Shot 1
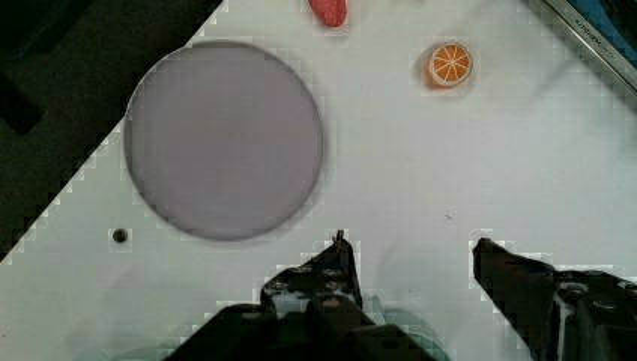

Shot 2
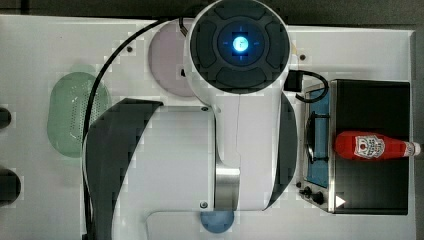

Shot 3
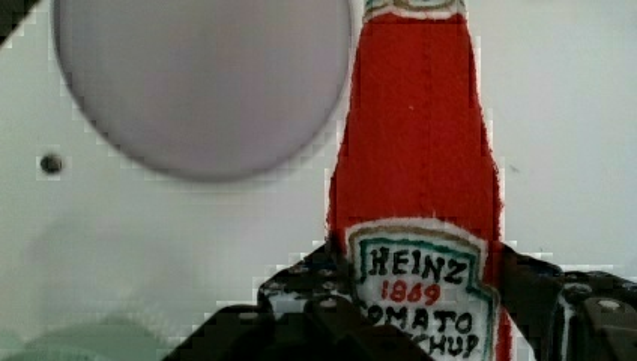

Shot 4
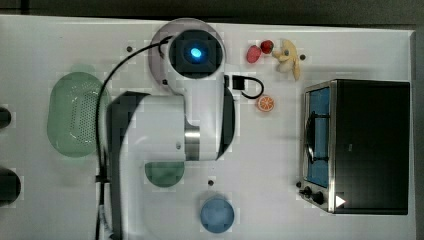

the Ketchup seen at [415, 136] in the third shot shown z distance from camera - 5.8 in
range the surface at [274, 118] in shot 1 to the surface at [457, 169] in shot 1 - 8.3 in
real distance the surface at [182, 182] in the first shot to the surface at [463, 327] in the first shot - 13.5 in
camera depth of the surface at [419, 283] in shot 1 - 20.3 in
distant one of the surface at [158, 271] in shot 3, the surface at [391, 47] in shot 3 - the surface at [158, 271] in shot 3
